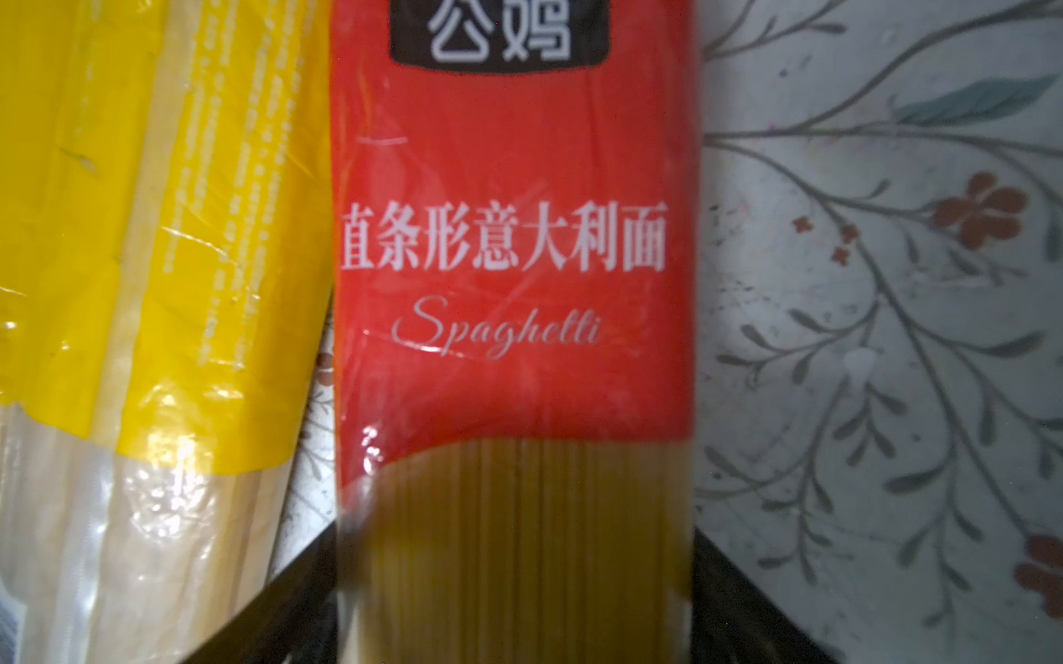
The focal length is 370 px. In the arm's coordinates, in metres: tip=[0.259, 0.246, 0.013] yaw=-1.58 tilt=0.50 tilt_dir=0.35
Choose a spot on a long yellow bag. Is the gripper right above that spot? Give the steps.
Long yellow bag: at (164, 116)
Going straight down, the gripper lands at: (517, 538)
Gap right in the image ≈ -0.079 m
Gap up in the image ≈ 0.094 m
Image right, in the arm's axes = (cos(yaw), sin(yaw)) = (cos(-1.58), sin(-1.58)) = (-0.009, -1.000)
Image up, in the arm's axes = (-sin(yaw), cos(yaw)) = (1.000, -0.009)
Move = gap right × image right + gap up × image up = -0.079 × (-0.009, -1.000) + 0.094 × (1.000, -0.009) = (0.095, 0.078) m
New position = tip + move = (0.259, 0.246) + (0.095, 0.078) = (0.354, 0.324) m
Distance to move = √(0.095² + 0.078²) = 0.123 m
Lined up (within 0.02 m)? 0.123 ≥ 0.02, so no
